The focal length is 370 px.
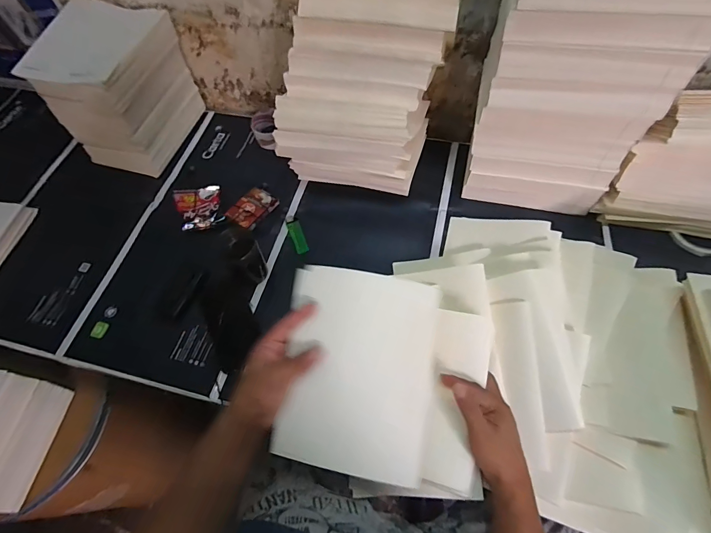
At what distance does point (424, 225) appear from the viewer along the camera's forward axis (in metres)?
0.674

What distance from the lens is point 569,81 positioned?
46.9 cm

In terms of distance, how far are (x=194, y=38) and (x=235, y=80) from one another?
0.341ft

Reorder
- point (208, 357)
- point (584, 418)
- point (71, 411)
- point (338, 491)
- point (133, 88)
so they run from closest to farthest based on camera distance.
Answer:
point (584, 418) → point (338, 491) → point (208, 357) → point (133, 88) → point (71, 411)

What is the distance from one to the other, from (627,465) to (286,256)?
0.567 meters

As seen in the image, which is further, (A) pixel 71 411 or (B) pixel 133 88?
(A) pixel 71 411

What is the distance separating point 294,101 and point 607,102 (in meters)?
0.445

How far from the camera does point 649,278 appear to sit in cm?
52.5

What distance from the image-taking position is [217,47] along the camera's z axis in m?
0.743

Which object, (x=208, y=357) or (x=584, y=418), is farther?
(x=208, y=357)

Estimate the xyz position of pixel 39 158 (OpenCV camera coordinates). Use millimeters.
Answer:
(-918, -314, 1062)

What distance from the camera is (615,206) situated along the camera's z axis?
0.609 metres

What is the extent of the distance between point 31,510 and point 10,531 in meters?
0.819

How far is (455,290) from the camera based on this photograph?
56.1cm

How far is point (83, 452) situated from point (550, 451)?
88.4 cm

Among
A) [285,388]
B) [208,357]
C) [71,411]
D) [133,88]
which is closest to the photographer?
[285,388]

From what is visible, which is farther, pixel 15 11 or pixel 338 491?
pixel 15 11

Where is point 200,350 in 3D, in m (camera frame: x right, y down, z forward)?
(-0.251, 0.135, 0.592)

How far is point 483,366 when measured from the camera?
19.02 inches

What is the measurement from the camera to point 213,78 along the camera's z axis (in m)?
0.811

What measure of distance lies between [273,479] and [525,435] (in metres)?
0.354

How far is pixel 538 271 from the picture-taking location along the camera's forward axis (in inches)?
21.24

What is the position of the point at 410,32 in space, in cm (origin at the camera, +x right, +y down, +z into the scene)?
(7.5, -31.9, 49.4)
